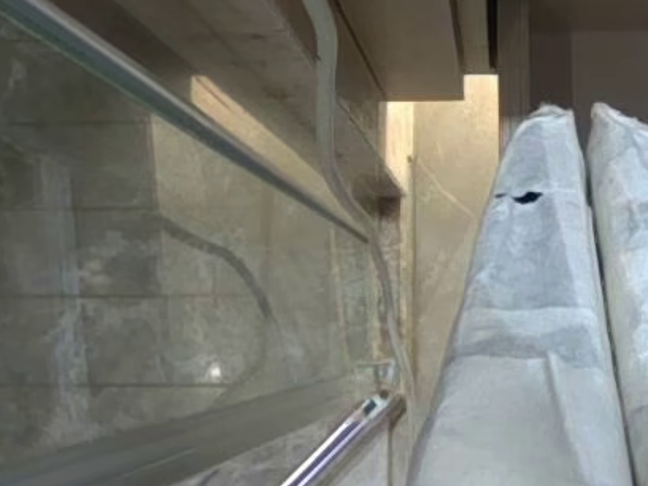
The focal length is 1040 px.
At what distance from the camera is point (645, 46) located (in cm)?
66.6

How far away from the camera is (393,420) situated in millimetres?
926

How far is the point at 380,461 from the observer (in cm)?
92.7

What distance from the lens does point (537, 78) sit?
675 mm

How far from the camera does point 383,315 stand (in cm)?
91.5

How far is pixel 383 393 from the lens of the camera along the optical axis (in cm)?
89.8

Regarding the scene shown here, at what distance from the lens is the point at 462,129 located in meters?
0.94

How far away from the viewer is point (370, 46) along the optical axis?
606 mm
